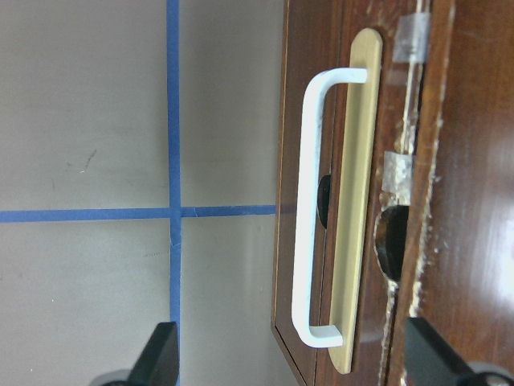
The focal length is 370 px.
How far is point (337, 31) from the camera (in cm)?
23.9
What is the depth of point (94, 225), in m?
0.336
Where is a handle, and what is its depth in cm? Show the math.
Position in the image: (338, 334)
Endpoints: (317, 347), (343, 69)
Size in the image = √((343 − 317)² + (347 − 69)²) = 279 px
Real size ≈ 16.5 cm
Distance = focal length × real size / size in the image = 370 × 16.5 / 279 = 21.9 cm
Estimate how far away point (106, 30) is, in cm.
30.2
